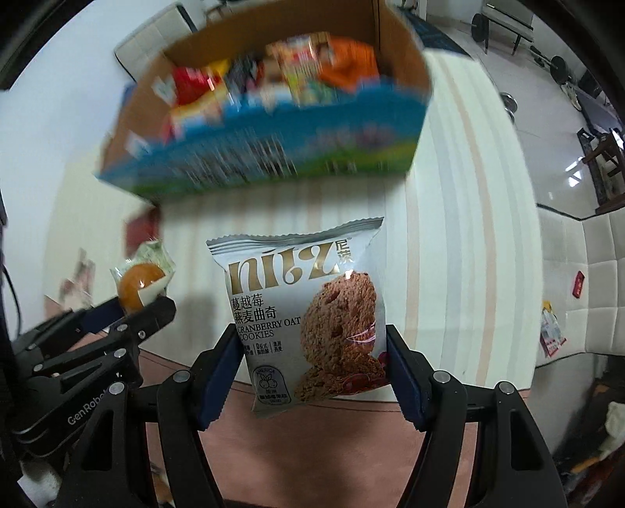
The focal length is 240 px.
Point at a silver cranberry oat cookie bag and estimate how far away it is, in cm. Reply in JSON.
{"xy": [307, 304], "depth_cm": 9.1}
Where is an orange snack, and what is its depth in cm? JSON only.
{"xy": [140, 276], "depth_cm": 10.5}
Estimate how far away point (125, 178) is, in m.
0.200
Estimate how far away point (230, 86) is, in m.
0.220
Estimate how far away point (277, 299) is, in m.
0.093
